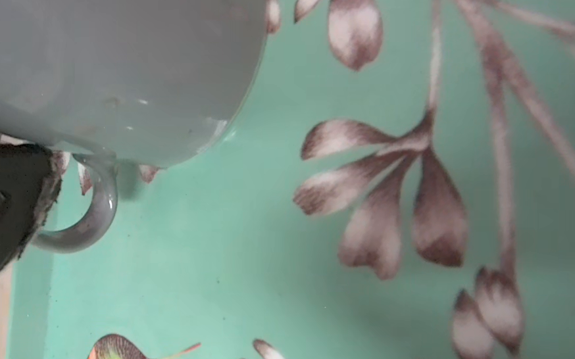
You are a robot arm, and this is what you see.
Tell me how far it is between the spot at column 193, row 18 and the spot at column 20, row 173. Measure in mm.
Answer: about 66 mm
Find which of the spot at column 170, row 283 and the spot at column 397, row 179 lies farther from the camera.
Answer: the spot at column 170, row 283
Give an estimate of the distance between the spot at column 268, row 180 and the spot at column 253, row 75. Measure in mm.
Answer: about 32 mm
What is the distance between the camera and the spot at column 268, row 180, in mm?
Answer: about 140 mm
Estimate depth: the spot at column 193, row 18. Measure in mm.
Answer: about 126 mm
What's the depth to the spot at column 20, row 173, in mm?
Answer: about 116 mm
